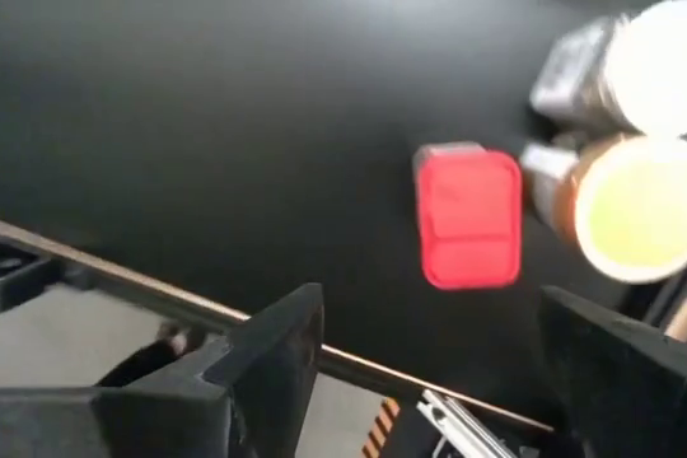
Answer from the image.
Q1. Is the fingertip distance to the round white lid at [671, 62] shorter than 200 millimeters? Answer yes or no.
A1. Yes.

Q2. Is the fingertip distance to the white-lidded jar at [639, 71] shorter than 200 millimeters? Answer yes or no.
A2. Yes.

